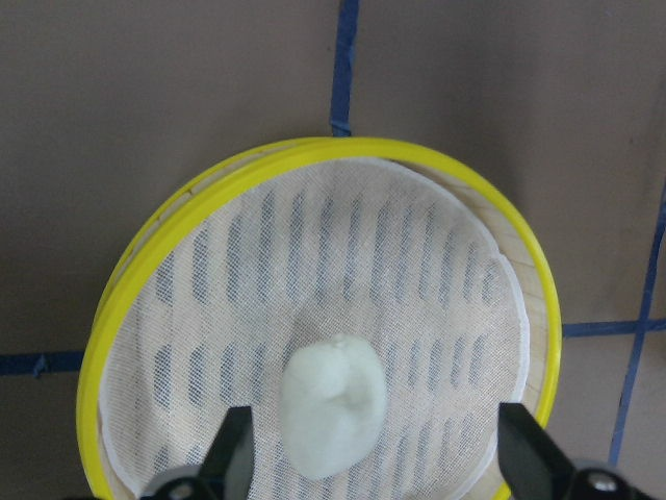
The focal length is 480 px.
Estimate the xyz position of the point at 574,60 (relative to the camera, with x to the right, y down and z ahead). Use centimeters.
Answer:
(14.1, -11.2, 28.3)

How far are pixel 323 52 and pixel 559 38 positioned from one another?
143 mm

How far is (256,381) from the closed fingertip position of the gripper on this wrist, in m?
0.084

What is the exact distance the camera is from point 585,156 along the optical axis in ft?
0.986

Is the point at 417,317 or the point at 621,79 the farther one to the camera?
the point at 621,79

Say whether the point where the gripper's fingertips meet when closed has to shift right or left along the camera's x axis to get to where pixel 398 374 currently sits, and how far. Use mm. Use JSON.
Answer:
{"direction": "right", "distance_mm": 20}

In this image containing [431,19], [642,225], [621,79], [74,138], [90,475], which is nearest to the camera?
[90,475]

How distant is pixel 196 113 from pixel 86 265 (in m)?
0.086

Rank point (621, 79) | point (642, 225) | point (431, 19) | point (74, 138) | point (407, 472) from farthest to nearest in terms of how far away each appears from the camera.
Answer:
point (642, 225) > point (621, 79) > point (407, 472) > point (431, 19) > point (74, 138)

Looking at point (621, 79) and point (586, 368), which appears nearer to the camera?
point (621, 79)

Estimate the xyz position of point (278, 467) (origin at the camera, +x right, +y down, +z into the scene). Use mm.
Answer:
(-28, 106, 239)

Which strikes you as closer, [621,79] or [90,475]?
[90,475]

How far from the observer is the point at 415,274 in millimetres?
246

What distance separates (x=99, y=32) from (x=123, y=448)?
17.5 cm

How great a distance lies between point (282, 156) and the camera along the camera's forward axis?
7.23 inches

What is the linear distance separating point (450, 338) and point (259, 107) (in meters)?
0.155

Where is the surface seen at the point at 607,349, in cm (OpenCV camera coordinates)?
(19.3, 6.9, 34.3)

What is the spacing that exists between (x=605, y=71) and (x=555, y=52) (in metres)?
0.040

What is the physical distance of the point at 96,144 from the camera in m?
0.212

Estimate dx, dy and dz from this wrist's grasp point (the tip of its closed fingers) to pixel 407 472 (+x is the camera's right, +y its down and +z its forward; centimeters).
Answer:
(2.8, 6.6, 10.9)

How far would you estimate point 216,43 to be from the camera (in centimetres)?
21.9

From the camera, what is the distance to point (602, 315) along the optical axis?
1.096 ft

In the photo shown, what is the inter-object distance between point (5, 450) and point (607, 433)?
1.268 ft

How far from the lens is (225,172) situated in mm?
198

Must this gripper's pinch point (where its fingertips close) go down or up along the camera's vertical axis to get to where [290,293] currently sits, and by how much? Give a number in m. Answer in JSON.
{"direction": "up", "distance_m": 0.038}

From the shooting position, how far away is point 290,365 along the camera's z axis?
0.765 feet

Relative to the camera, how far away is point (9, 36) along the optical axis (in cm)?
19.3
